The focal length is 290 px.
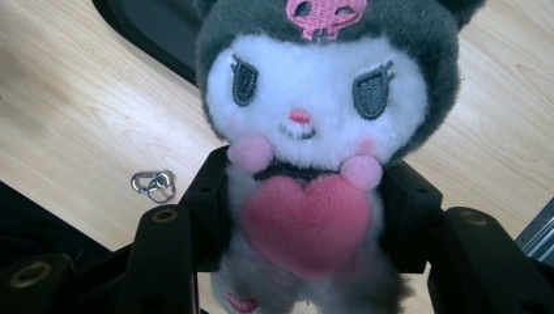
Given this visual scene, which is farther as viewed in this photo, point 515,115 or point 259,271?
point 515,115

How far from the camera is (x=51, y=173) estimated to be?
1.096 ft

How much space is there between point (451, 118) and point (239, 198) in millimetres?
296

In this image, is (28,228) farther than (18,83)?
Yes

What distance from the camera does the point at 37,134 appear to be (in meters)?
0.33

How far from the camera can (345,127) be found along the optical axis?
0.07 metres

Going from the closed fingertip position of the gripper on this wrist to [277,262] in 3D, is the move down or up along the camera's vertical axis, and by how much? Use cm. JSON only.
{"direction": "down", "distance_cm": 2.1}

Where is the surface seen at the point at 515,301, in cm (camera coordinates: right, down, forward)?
(3.9, 2.4, 4.6)

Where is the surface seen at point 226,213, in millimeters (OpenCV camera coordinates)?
(-14, 16, 79)

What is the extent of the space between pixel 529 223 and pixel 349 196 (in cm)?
35.6

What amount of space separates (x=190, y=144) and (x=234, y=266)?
0.842 feet

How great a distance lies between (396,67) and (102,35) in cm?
34.0

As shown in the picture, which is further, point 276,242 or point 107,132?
point 107,132

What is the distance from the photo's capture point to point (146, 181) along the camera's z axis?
1.075ft

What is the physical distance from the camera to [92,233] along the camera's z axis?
1.123 ft

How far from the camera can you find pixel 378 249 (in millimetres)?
81

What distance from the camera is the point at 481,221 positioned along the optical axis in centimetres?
6.7

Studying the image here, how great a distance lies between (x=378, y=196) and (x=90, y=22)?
0.35 meters

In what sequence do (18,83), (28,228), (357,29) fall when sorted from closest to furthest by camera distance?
1. (357,29)
2. (18,83)
3. (28,228)

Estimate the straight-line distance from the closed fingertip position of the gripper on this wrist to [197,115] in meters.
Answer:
0.23

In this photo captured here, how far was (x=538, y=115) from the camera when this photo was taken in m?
0.29

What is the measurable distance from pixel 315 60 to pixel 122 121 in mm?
311

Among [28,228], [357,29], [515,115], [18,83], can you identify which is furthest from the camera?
[28,228]

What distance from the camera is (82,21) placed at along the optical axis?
0.997 ft

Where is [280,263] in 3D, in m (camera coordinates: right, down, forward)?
(0.001, 0.028, 0.075)

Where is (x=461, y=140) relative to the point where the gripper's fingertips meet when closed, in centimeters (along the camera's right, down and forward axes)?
(18.8, -2.4, 18.7)

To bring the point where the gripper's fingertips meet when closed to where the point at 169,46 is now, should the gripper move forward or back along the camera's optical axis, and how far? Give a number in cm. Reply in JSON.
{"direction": "forward", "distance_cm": 18.9}
